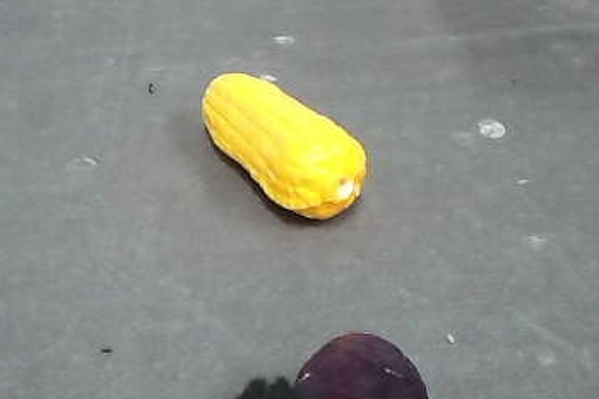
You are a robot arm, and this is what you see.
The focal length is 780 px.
For a two-finger grasp, how wide is the yellow corn cob @ (307, 161)? Reply in plain English.
Answer:
Close to 45 mm.
For this image, determine the depth of the yellow corn cob @ (307, 161). Reply in plain English.
Answer:
It's roughly 352 mm from the lens.
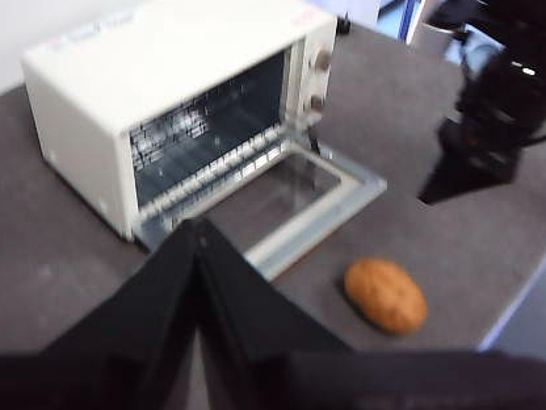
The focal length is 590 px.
For a two-finger grasp, how wide is the potato @ (390, 300)? Reply in plain English.
Answer:
Close to 63 mm.
For this image, determine the depth of the potato @ (390, 300). Reply in plain English.
Answer:
It's roughly 623 mm from the lens.
